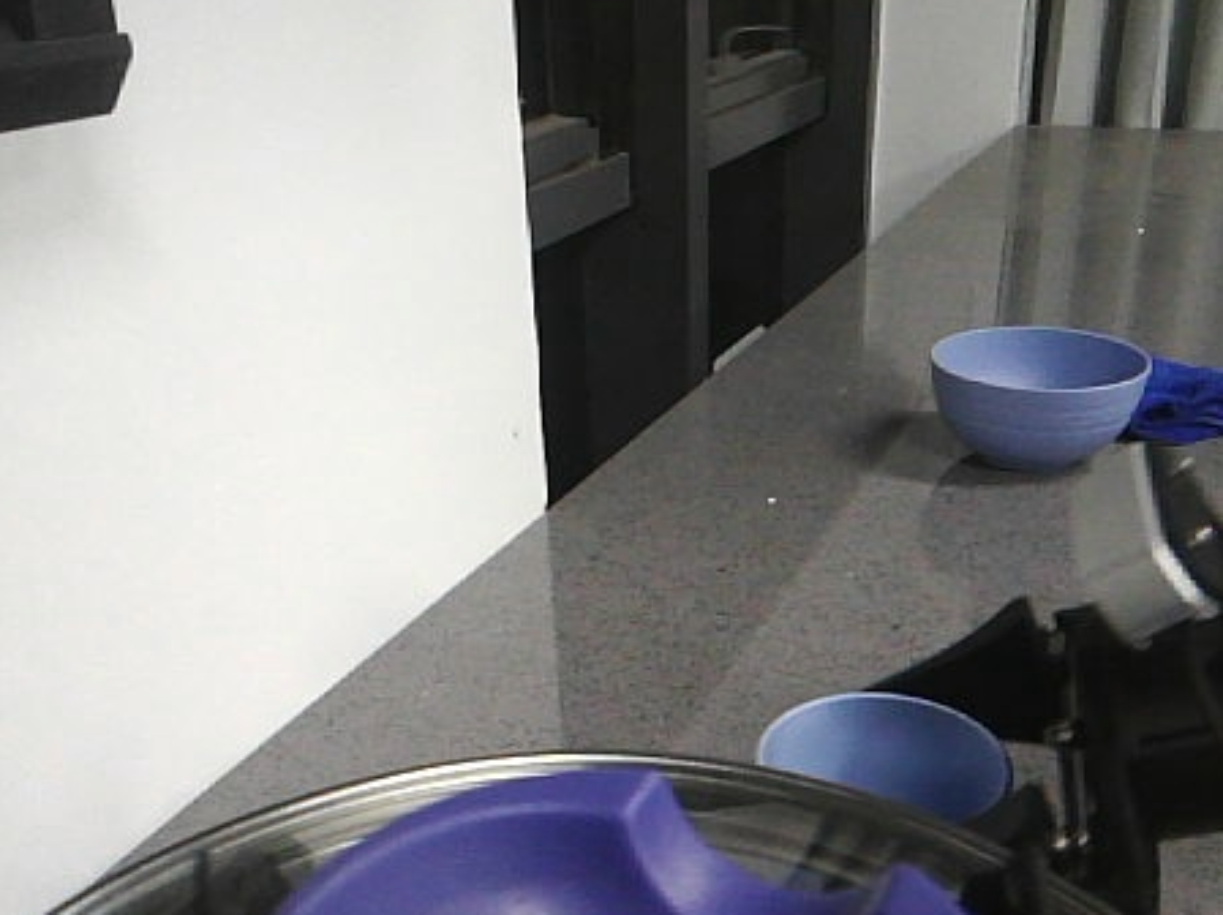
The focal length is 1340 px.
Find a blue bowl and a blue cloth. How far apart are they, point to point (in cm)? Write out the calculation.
Blue bowl: at (1039, 396), depth ≈ 87.6 cm
Blue cloth: at (1188, 404), depth ≈ 98.9 cm
Difference in the image plane ≈ 14.3 cm
Depth difference = 98.9 - 87.6 = 11.3 cm
Straight-line distance = sqrt(difference in the image plane^2 + depth difference^2) = sqrt(14.3^2 + 11.3^2) = 18.2 cm
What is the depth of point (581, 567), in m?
0.820
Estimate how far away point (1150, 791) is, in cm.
39.6
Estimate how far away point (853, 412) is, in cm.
106.0
